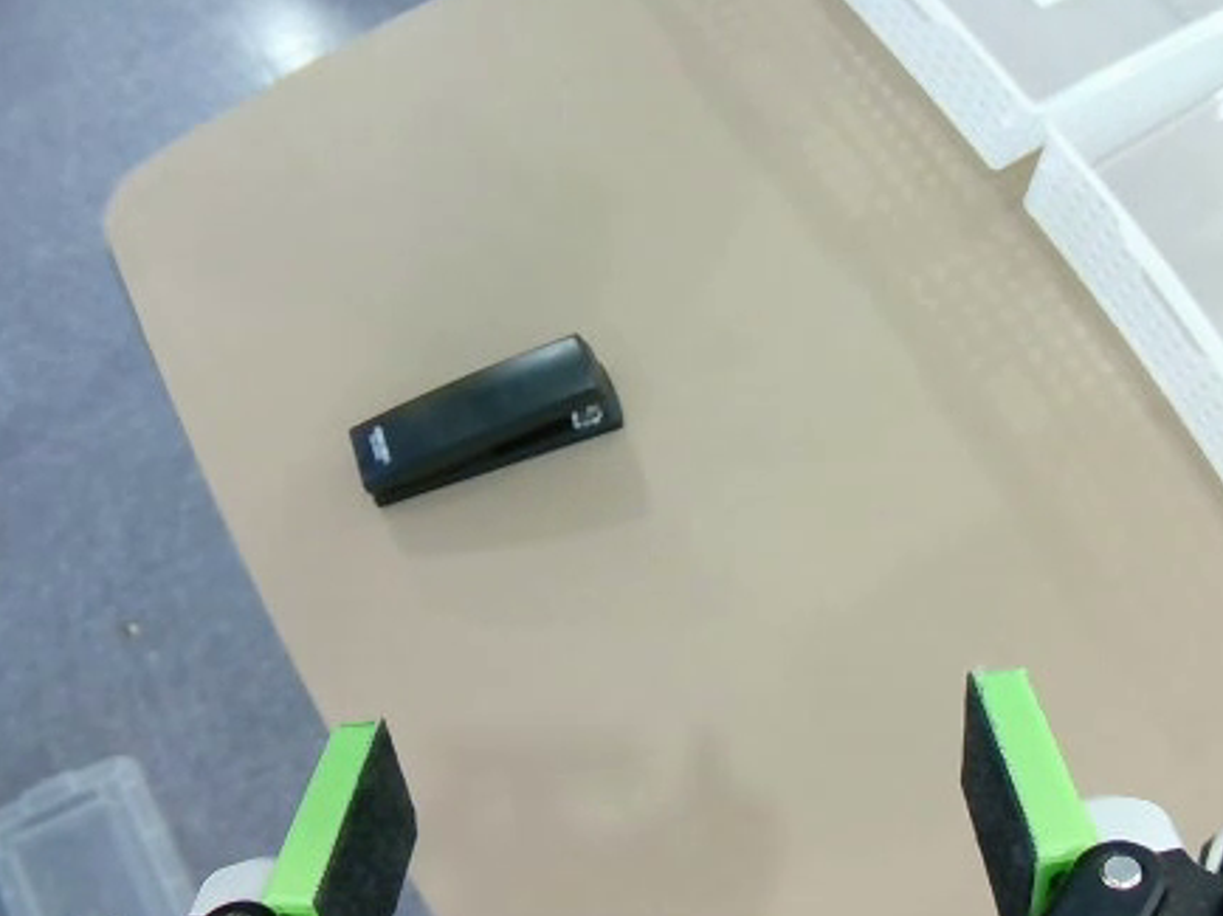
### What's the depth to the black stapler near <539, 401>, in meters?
0.427 meters.

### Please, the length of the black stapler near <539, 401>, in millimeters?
114 millimeters.

